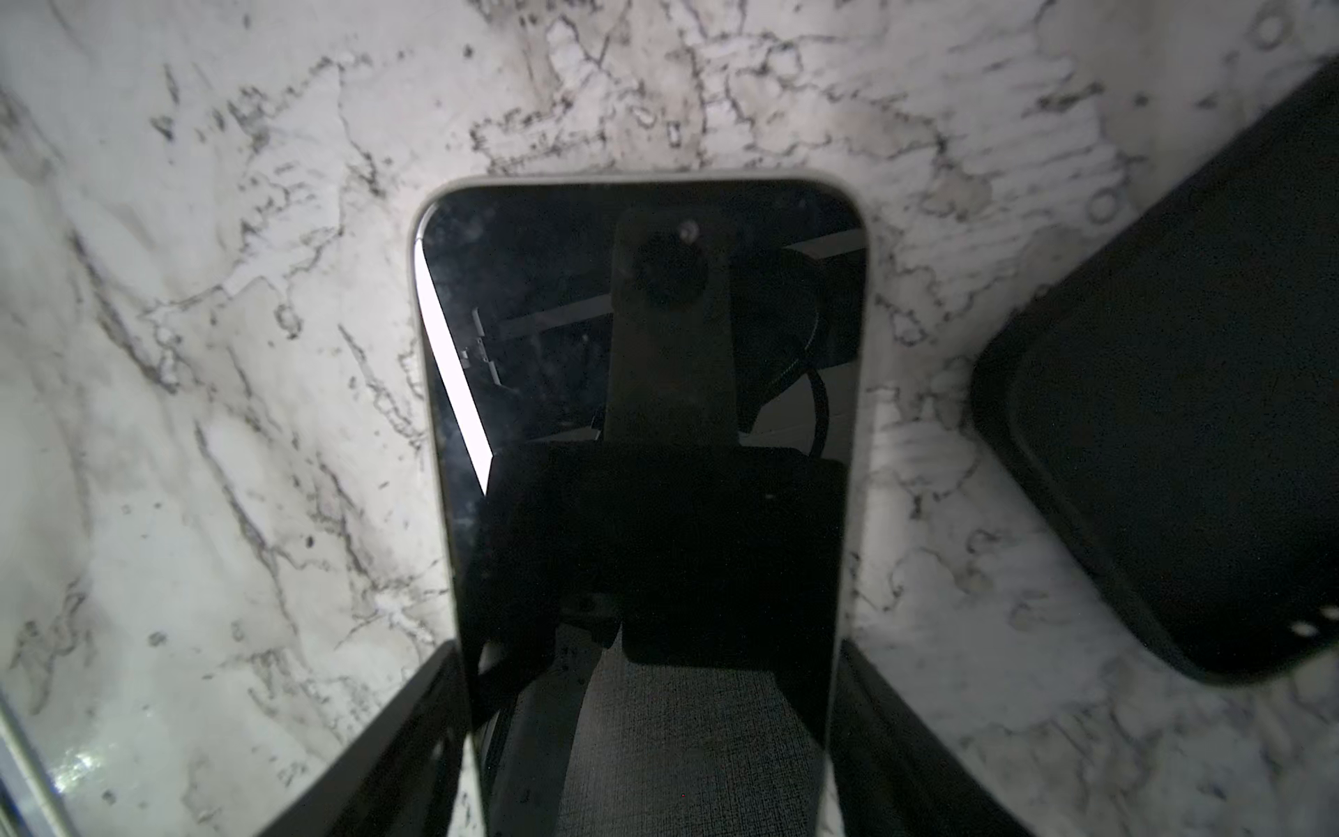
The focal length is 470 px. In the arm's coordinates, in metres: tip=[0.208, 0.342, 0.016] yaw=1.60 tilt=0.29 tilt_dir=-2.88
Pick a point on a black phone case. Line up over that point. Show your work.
Black phone case: pixel (1194, 434)
Going straight down, the gripper lands at: (645, 663)
Gap right in the picture: about 0.095 m
Gap up in the picture: about 0.047 m
Picture right, in the arm's axes = (cos(yaw), sin(yaw)) = (cos(1.60), sin(1.60)) = (-0.029, 1.000)
Picture up, in the arm's axes = (-sin(yaw), cos(yaw)) = (-1.000, -0.029)
Move = gap right * picture right + gap up * picture up = 0.095 * (-0.029, 1.000) + 0.047 * (-1.000, -0.029) = (-0.050, 0.094) m
New position = tip + move = (0.208, 0.342) + (-0.050, 0.094) = (0.158, 0.436) m
Distance to move = sqrt((-0.050)^2 + 0.094^2) = 0.106 m
Lined up to begin with (within 0.02 m)? 0.106 >= 0.02, so no
